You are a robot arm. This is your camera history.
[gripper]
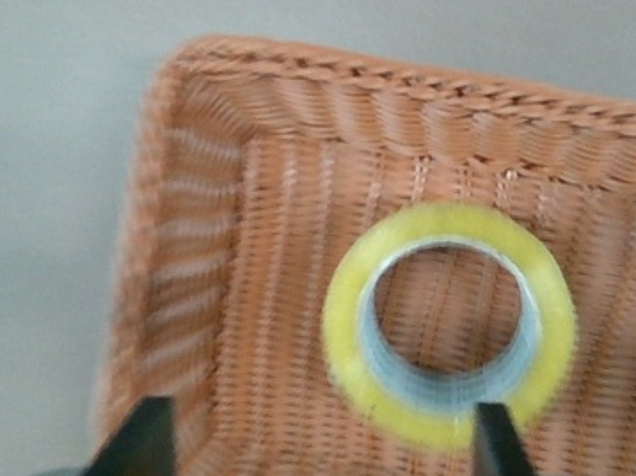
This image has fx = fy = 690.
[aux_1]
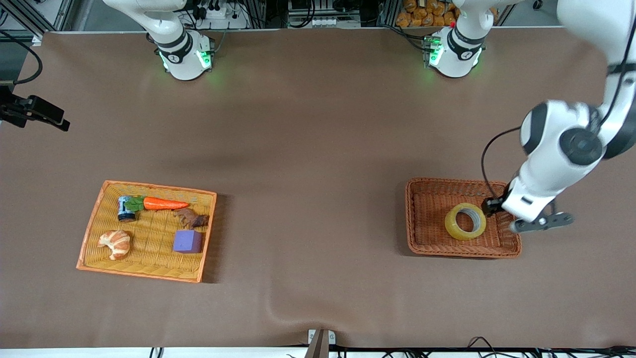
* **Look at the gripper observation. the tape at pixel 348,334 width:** 11 cm
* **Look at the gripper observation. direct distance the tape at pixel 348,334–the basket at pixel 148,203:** 11 cm
